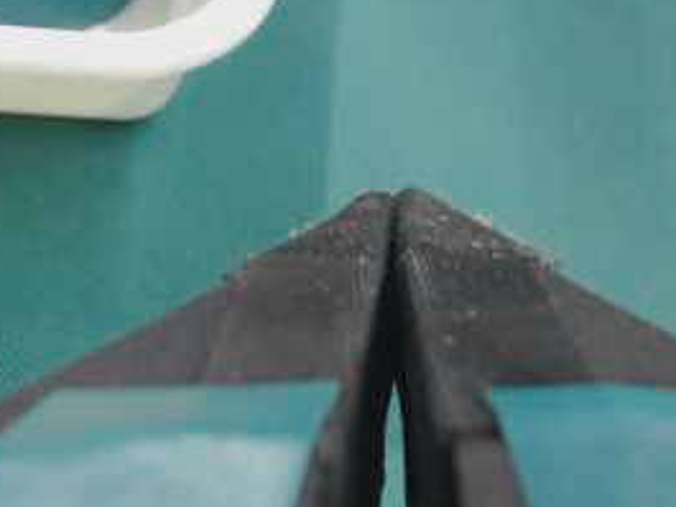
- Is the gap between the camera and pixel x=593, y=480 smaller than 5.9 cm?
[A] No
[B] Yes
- A
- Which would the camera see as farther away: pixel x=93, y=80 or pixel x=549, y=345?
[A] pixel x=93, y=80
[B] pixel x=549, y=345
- A
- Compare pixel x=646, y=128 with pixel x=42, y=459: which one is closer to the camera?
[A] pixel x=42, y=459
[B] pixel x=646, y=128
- A
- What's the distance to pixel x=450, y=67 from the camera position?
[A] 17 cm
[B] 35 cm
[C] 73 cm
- B
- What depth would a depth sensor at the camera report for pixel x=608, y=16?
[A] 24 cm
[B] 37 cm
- B
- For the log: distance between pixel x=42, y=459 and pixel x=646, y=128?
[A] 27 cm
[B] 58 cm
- A
